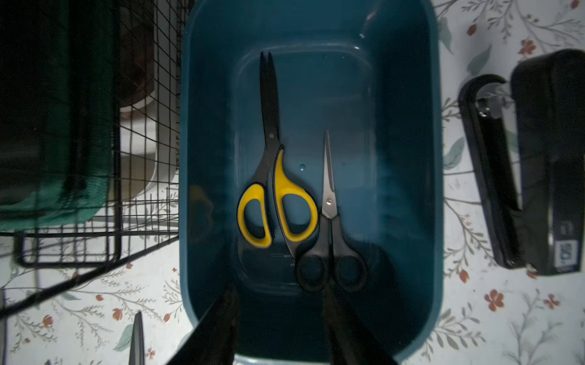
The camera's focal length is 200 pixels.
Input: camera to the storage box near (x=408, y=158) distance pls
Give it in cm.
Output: 15.5 cm
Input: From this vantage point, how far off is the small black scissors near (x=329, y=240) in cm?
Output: 18.5 cm
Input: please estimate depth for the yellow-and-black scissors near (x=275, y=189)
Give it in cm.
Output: 18.8 cm
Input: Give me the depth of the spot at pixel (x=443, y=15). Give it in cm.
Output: 18.8 cm
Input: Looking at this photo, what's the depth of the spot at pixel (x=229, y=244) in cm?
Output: 18.8 cm
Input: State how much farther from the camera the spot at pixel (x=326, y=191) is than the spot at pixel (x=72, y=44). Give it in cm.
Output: 9.4 cm
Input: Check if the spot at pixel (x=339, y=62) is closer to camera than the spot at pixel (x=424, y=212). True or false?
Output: False
